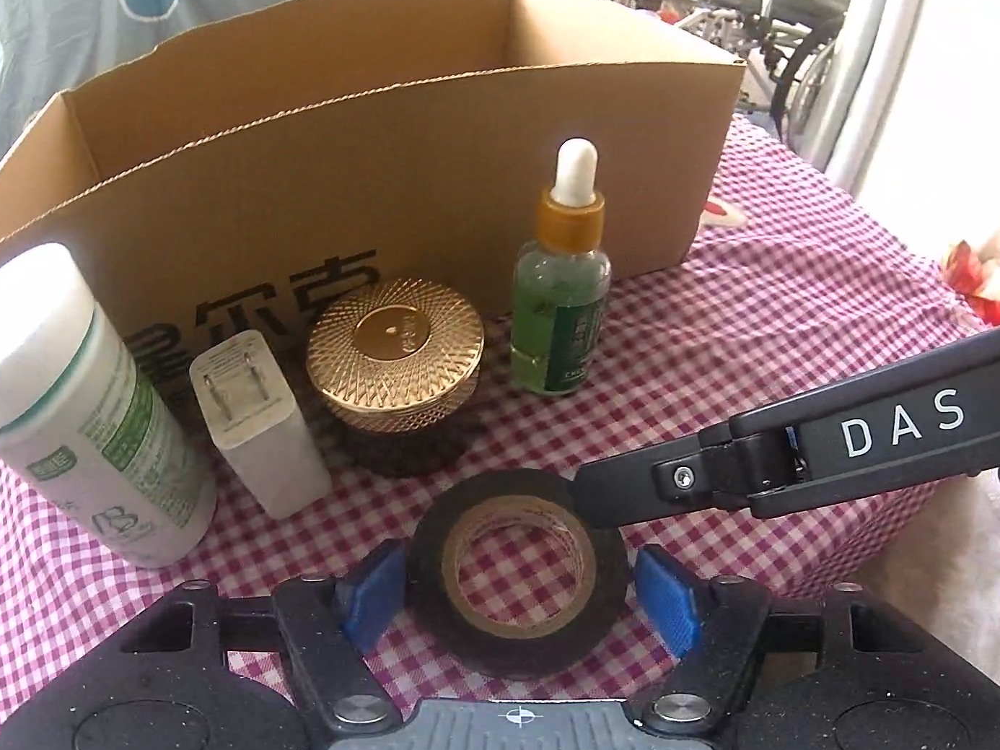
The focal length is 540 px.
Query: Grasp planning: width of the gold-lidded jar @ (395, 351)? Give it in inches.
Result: 2.0 inches.
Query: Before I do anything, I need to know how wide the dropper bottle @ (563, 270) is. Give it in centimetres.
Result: 3.0 centimetres.
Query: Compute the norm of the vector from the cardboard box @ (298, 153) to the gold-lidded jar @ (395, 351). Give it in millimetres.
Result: 65 millimetres.
